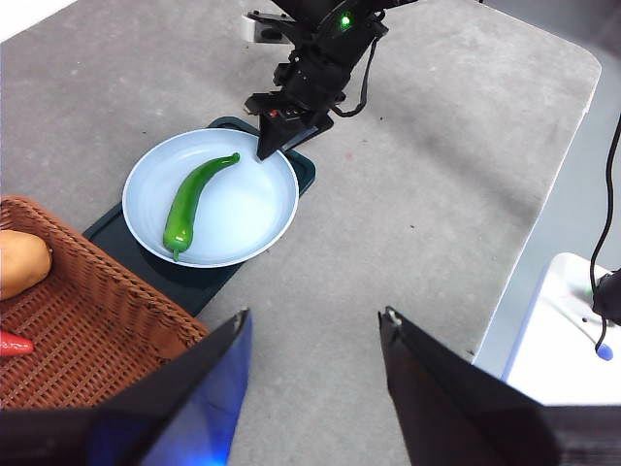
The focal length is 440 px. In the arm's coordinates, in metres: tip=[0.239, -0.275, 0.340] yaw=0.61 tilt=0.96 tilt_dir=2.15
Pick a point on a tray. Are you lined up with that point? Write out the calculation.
Tray: at (179, 282)
Going straight down, the gripper lands at: (300, 465)
Gap right in the image ≈ -0.134 m
Gap up in the image ≈ 0.174 m
Image right, in the arm's axes = (cos(yaw), sin(yaw)) = (cos(0.61), sin(0.61)) = (0.820, 0.573)
Image up, in the arm's axes = (-sin(yaw), cos(yaw)) = (-0.573, 0.820)
Move = gap right × image right + gap up × image up = -0.134 × (0.820, 0.573) + 0.174 × (-0.573, 0.820) = (-0.210, 0.066) m
Target = tip + move = (0.239, -0.275) + (-0.210, 0.066) = (0.029, -0.209) m
Length of the move = √((-0.210)² + 0.066²) = 0.220 m
Lined up (within 0.02 m)? 0.220 ≥ 0.02, so no
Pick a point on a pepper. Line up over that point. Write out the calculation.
Pepper: at (195, 199)
Going straight down, the gripper lands at: (300, 465)
Gap right in the image ≈ -0.129 m
Gap up in the image ≈ 0.272 m
Image right, in the arm's axes = (cos(yaw), sin(yaw)) = (cos(0.61), sin(0.61)) = (0.820, 0.573)
Image up, in the arm's axes = (-sin(yaw), cos(yaw)) = (-0.573, 0.820)
Move = gap right × image right + gap up × image up = -0.129 × (0.820, 0.573) + 0.272 × (-0.573, 0.820) = (-0.262, 0.149) m
Target = tip + move = (0.239, -0.275) + (-0.262, 0.149) = (-0.023, -0.126) m
Length of the move = √((-0.262)² + 0.149²) = 0.301 m
Already lined up (within 0.02 m)? 0.301 ≥ 0.02, so no
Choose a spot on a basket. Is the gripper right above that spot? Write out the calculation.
Basket: at (88, 331)
Going straight down, the gripper lands at: (300, 465)
Gap right in the image ≈ -0.210 m
Gap up in the image ≈ 0.113 m
Image right, in the arm's axes = (cos(yaw), sin(yaw)) = (cos(0.61), sin(0.61)) = (0.820, 0.573)
Image up, in the arm's axes = (-sin(yaw), cos(yaw)) = (-0.573, 0.820)
Move = gap right × image right + gap up × image up = -0.210 × (0.820, 0.573) + 0.113 × (-0.573, 0.820) = (-0.237, -0.028) m
Target = tip + move = (0.239, -0.275) + (-0.237, -0.028) = (0.002, -0.303) m
Length of the move = √((-0.237)² + (-0.028)²) = 0.239 m
Lined up (within 0.02 m)? 0.239 ≥ 0.02, so no
